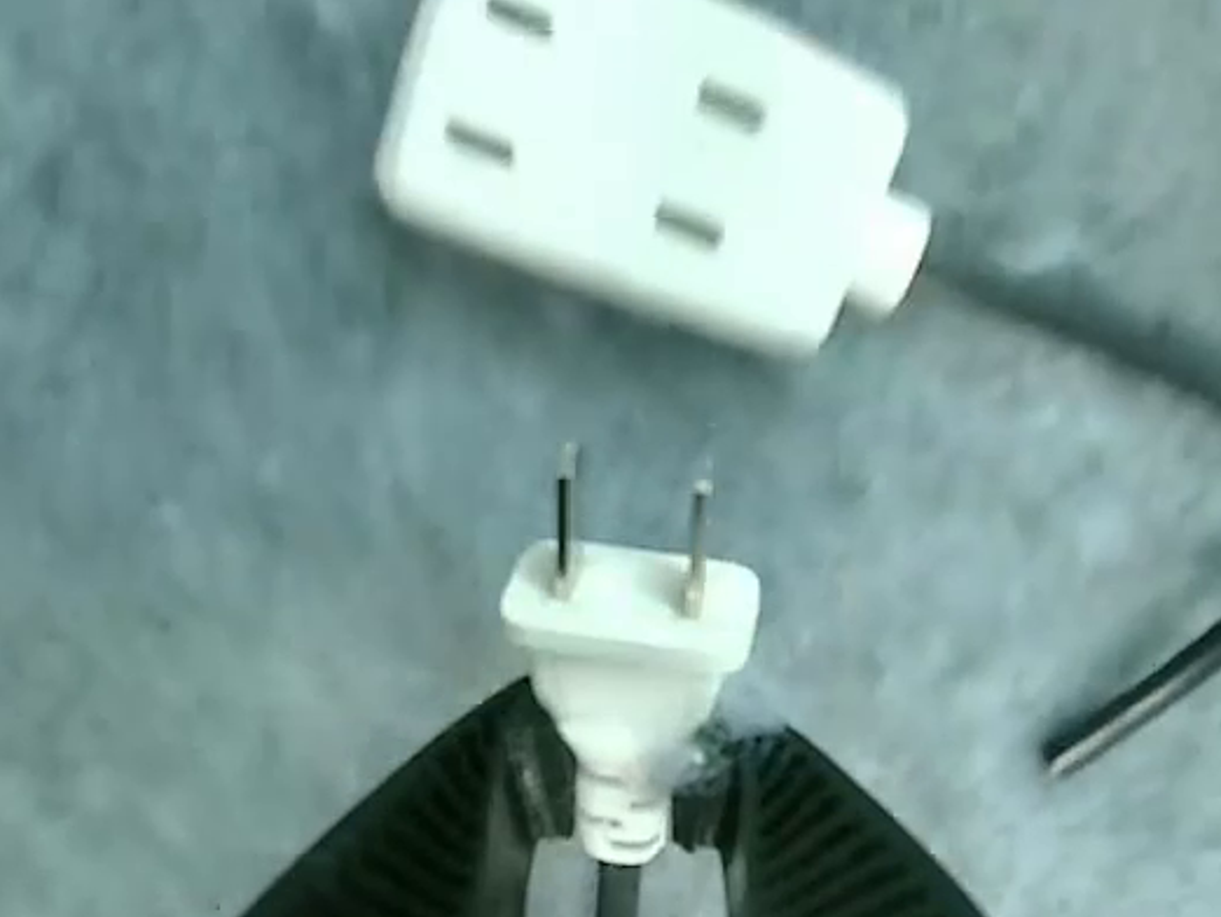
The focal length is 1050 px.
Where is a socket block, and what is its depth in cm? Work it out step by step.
Pixel: (649, 153)
Edge pixels: (406, 50), (923, 242)
Size in the image = √((923 − 406)² + (242 − 50)²) = 552 px
Actual size ≈ 5.4 cm
Depth = focal length × actual size / size in the image = 1050 × 5.4 / 552 = 10.3 cm
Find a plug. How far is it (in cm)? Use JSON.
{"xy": [628, 623], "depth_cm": 9.7}
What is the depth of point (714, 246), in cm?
10.7
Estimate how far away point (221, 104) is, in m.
0.120
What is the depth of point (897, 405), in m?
0.130
